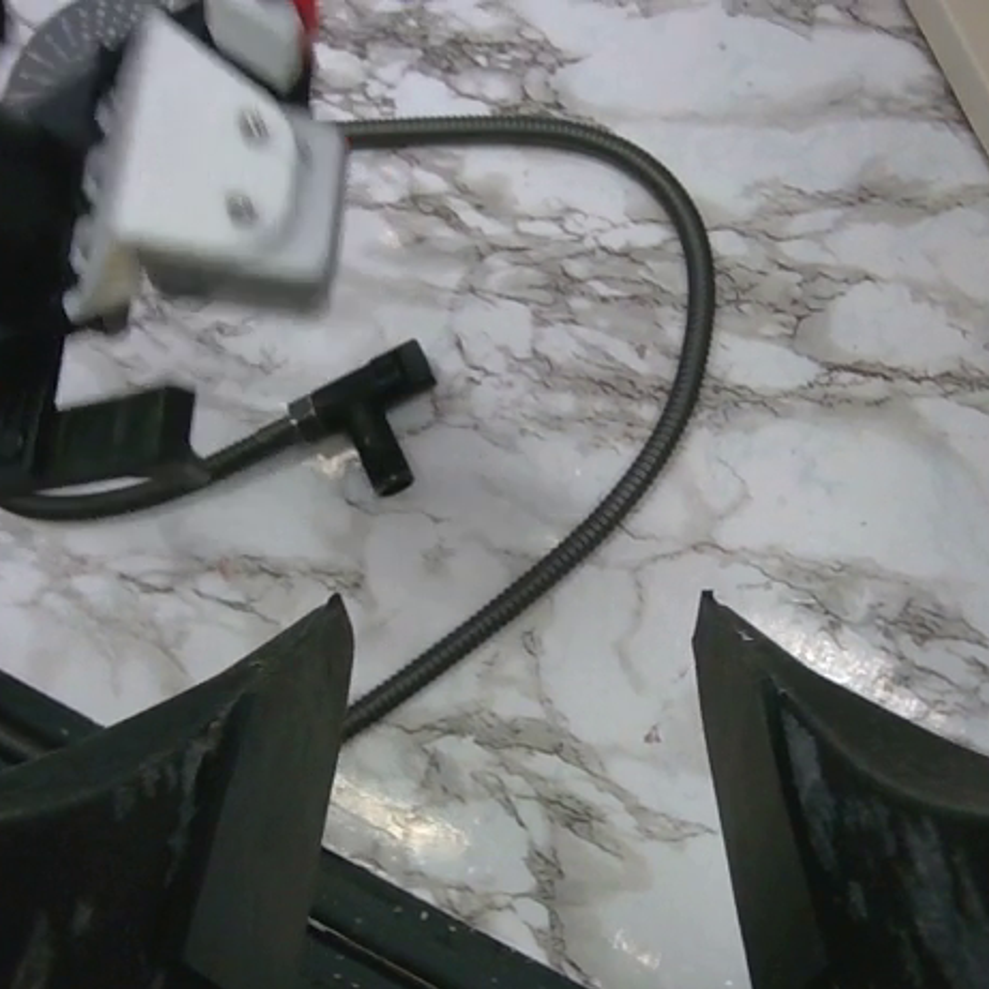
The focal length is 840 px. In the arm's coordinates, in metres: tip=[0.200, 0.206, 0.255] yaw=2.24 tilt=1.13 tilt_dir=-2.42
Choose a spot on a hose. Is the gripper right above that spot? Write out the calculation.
Hose: at (499, 129)
Where the gripper would land: (599, 695)
Error right in the image ≈ -0.045 m
Error up in the image ≈ 0.292 m
Image right, in the arm's axes = (cos(yaw), sin(yaw)) = (cos(2.24), sin(2.24)) = (-0.620, 0.784)
Image up, in the arm's axes = (-sin(yaw), cos(yaw)) = (-0.784, -0.620)
Move = error right × image right + error up × image up = -0.045 × (-0.620, 0.784) + 0.292 × (-0.784, -0.620) = (-0.201, -0.216) m
Goal = tip + move = (0.200, 0.206) + (-0.201, -0.216) = (-0.001, -0.010) m
Length of the move = √((-0.201)² + (-0.216)²) = 0.295 m
Lined up (within 0.02 m)? 0.295 ≥ 0.02, so no
